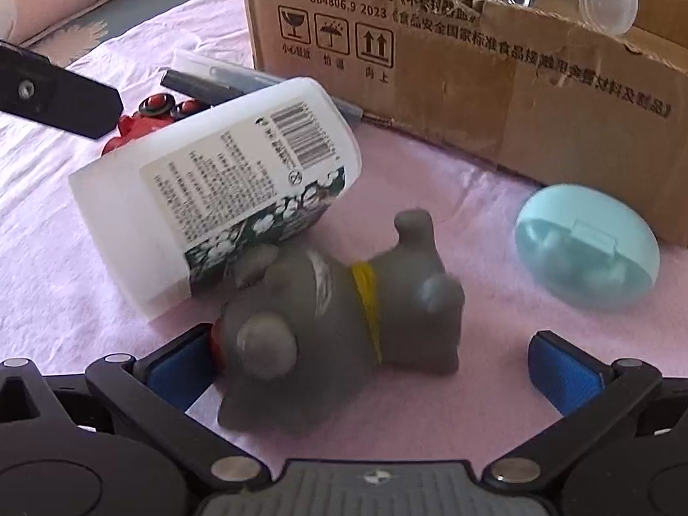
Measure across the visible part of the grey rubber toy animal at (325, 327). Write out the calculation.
True size ≈ 6.3 cm
Edges: (216, 354), (463, 295)
Apparent size = √((463 - 216)² + (354 - 295)²) = 254 px
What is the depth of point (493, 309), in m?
0.163
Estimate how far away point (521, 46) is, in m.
0.164
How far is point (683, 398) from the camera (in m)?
0.072
